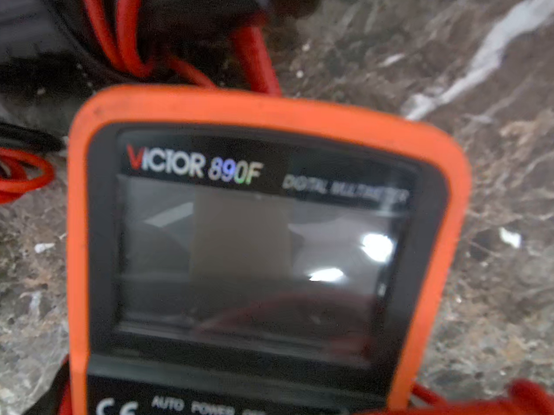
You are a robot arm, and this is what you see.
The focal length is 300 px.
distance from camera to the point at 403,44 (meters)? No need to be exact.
0.10m
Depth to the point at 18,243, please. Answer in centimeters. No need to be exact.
9cm
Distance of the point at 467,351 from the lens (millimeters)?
118mm
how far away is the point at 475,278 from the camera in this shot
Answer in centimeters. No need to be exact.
11cm
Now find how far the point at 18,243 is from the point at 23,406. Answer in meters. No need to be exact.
0.07m
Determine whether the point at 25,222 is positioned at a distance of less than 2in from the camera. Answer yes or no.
No
